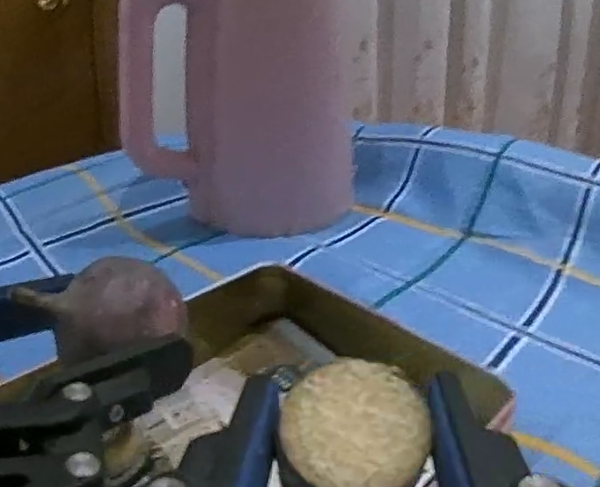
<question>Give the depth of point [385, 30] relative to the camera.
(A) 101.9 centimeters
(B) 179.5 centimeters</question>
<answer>A</answer>
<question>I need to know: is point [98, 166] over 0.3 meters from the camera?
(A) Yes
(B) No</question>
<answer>A</answer>
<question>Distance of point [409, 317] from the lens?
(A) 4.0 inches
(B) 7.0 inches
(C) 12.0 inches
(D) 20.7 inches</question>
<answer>C</answer>
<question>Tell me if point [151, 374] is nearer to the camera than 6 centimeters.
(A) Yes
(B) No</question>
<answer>B</answer>
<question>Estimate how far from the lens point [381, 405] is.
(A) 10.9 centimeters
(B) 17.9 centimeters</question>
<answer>A</answer>
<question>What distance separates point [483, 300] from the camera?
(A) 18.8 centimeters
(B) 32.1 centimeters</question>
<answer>B</answer>
